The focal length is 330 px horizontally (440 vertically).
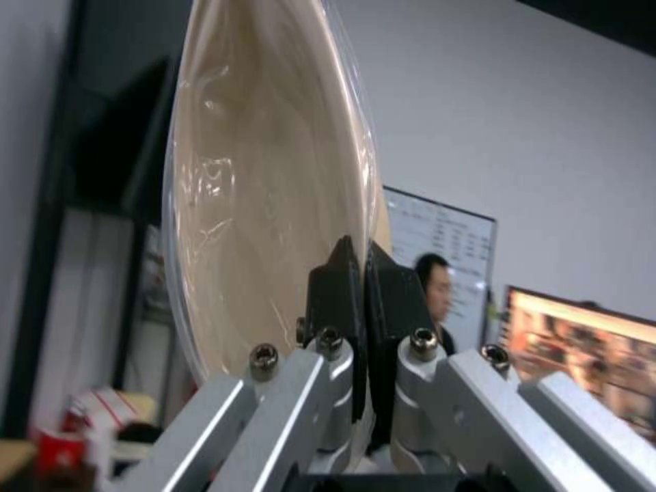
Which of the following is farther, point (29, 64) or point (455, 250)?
point (455, 250)

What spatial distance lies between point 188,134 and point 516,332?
122.8cm

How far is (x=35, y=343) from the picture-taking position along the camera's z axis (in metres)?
0.73

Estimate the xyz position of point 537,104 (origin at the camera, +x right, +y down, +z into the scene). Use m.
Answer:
(1.732, -0.896, 2.767)

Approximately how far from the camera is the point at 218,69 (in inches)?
6.75

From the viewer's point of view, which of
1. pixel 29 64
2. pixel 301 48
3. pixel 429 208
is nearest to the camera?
pixel 301 48

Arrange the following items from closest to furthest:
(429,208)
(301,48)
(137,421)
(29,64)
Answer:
(301,48) → (29,64) → (137,421) → (429,208)

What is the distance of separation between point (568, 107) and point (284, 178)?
11.301 ft

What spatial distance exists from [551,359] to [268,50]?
1236 mm

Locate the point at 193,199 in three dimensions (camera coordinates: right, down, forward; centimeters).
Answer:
(-7.3, -1.9, 17.6)

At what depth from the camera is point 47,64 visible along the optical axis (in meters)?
0.72

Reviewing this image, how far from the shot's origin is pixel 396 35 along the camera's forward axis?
8.497 feet

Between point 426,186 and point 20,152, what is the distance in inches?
95.17

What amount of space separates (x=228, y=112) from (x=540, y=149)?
3.22 metres

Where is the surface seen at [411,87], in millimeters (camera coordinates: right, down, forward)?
(638, -943, 2613)

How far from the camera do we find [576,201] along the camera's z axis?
2.83 meters

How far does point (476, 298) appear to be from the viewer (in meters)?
2.64

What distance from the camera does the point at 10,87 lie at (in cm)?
65.4

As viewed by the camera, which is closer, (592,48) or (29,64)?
(29,64)

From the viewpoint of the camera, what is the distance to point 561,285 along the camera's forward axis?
2.81 m

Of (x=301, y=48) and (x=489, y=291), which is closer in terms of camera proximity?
(x=301, y=48)

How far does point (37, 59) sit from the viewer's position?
2.289 ft

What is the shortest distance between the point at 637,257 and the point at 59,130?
3980 millimetres
